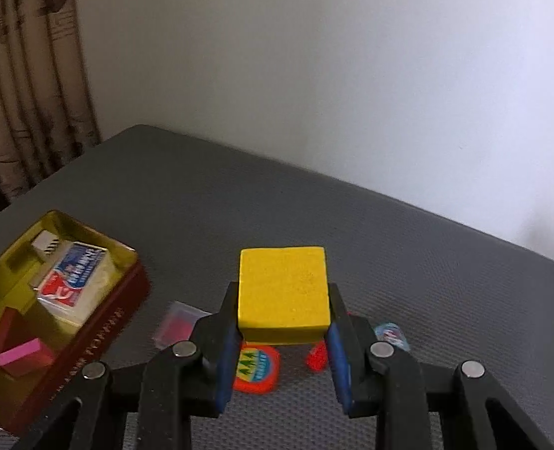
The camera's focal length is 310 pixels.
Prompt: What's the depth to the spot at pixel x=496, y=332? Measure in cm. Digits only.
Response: 26.0

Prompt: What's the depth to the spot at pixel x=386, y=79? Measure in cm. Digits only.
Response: 36.9

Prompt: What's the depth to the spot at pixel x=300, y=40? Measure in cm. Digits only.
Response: 39.1

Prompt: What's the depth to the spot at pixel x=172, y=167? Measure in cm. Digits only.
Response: 49.5

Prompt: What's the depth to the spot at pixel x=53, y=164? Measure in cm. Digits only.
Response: 74.8

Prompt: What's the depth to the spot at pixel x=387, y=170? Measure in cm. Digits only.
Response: 45.0

